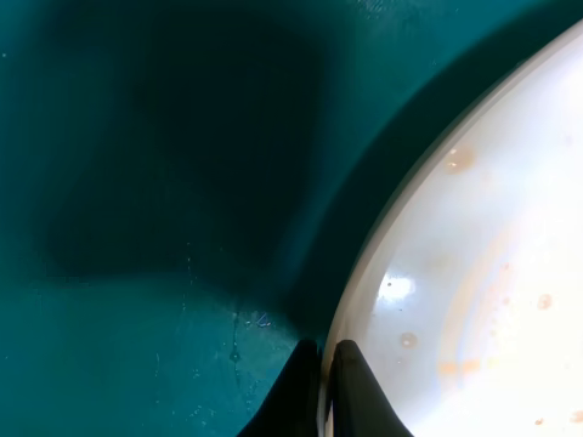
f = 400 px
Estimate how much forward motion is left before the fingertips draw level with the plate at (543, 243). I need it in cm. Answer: 1.9
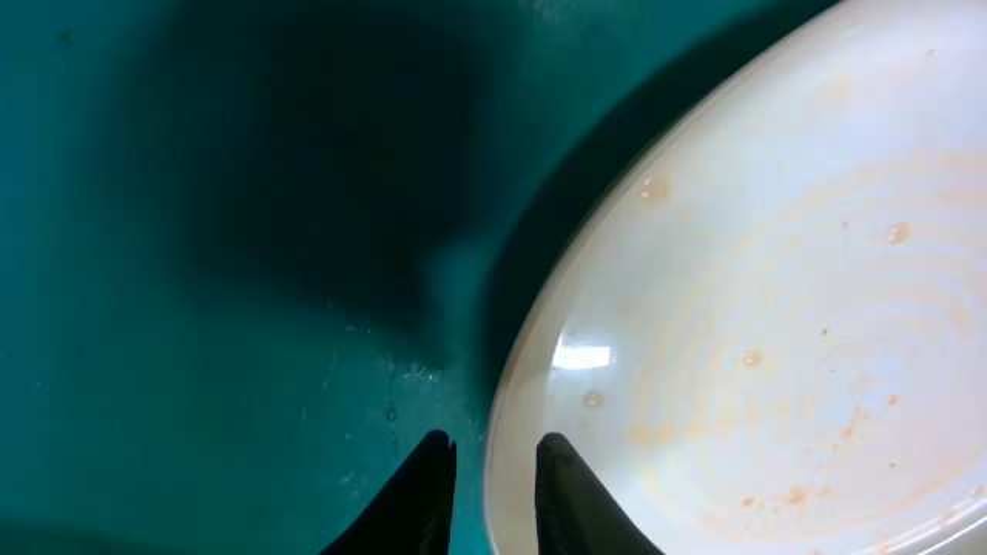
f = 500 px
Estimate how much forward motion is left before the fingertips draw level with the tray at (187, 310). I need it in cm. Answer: 1.2
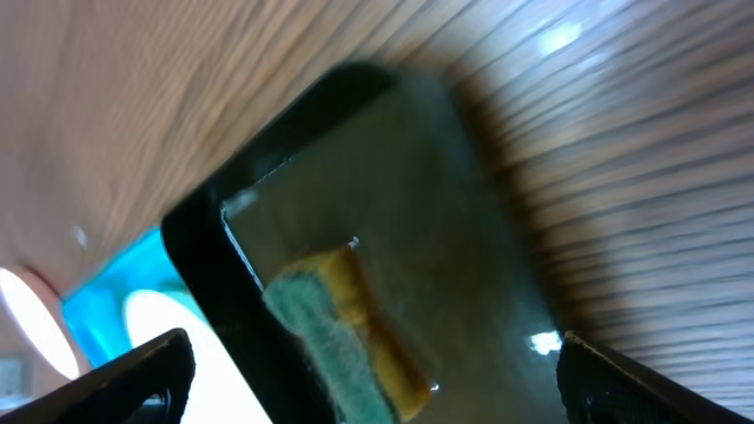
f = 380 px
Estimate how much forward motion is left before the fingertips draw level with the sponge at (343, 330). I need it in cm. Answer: 7.7
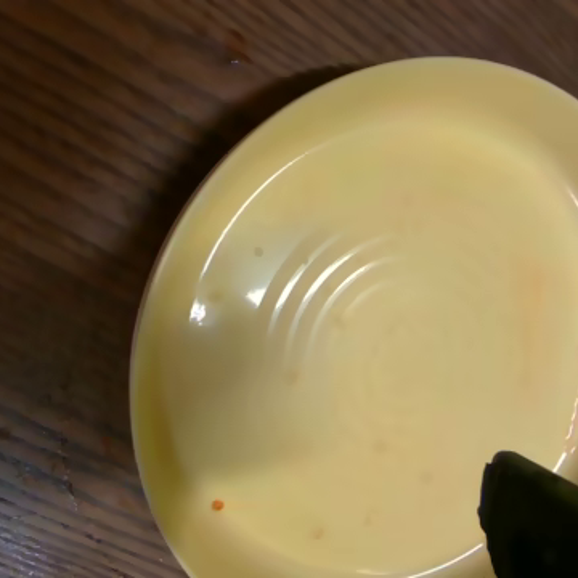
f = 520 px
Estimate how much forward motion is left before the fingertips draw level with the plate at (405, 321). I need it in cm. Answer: 8.1
